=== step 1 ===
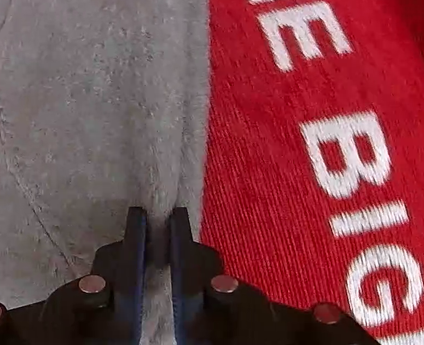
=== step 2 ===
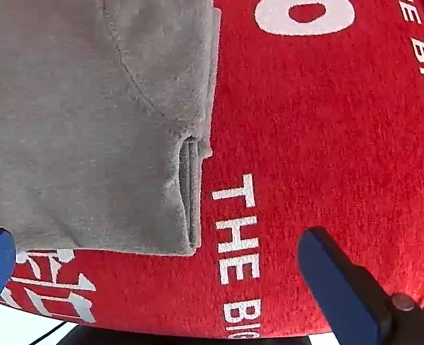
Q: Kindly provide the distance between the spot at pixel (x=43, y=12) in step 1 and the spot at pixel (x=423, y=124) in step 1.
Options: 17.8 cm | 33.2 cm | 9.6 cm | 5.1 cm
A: 17.8 cm
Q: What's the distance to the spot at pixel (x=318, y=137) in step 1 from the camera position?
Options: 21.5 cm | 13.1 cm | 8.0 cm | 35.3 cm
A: 13.1 cm
